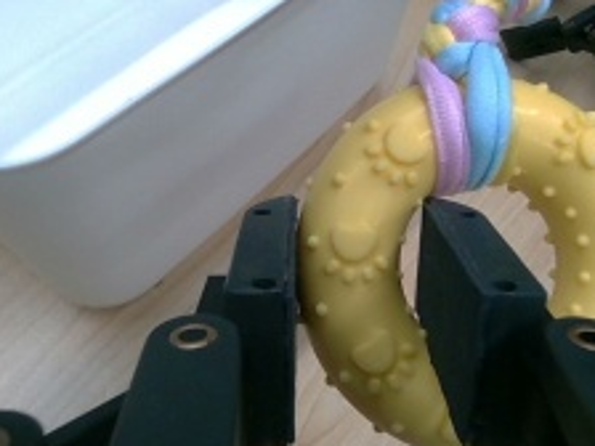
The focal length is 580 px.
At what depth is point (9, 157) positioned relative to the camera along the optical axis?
32.8 centimetres

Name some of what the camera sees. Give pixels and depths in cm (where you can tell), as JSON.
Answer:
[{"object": "bin", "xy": [73, 200], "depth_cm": 18.6}, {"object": "rope", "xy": [474, 67]}]

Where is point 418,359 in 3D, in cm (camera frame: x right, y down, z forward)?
(1.9, 2.1, 9.0)

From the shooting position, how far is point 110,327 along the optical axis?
29.3 centimetres

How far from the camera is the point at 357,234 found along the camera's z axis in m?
0.088

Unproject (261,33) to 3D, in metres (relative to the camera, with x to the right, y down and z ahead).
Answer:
(-0.012, -0.066, 0.199)

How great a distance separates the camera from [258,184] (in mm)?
316

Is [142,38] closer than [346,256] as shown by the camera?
No

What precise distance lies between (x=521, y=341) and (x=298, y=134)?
9.52 inches

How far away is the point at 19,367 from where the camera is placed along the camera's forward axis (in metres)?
0.281

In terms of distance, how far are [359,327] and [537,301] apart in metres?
0.027

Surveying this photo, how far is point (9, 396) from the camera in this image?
274 mm

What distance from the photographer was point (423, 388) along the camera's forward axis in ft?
0.295

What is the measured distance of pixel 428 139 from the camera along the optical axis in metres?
0.087

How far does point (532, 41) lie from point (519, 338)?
348 mm

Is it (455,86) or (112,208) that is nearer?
(455,86)

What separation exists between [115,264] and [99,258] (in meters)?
0.013

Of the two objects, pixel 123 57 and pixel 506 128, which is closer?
pixel 506 128
